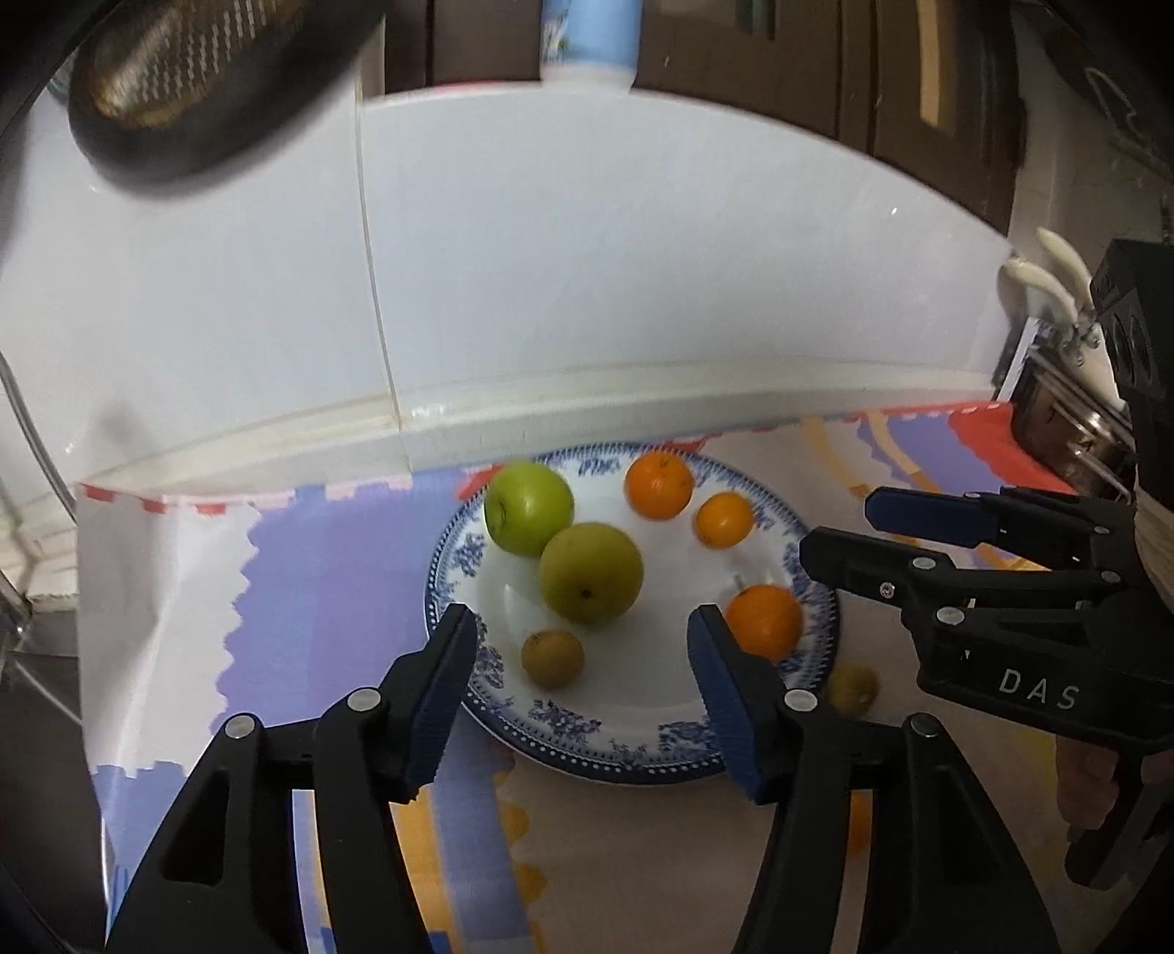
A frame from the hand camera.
(1) Which is farther away in this picture, the green apple or the small brown fruit near (553, 658)? Answer in JSON.
Solution: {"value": "green apple"}
(2) How much is the width of the small brown fruit near (553, 658)? (in inches) Answer in JSON.
Solution: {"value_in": 1.1}
(3) How long would a straight line from the yellow-green pear-like fruit near (592, 571) to the green apple near (529, 508) be? (in inches) Answer in JSON.
Solution: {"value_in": 2.0}
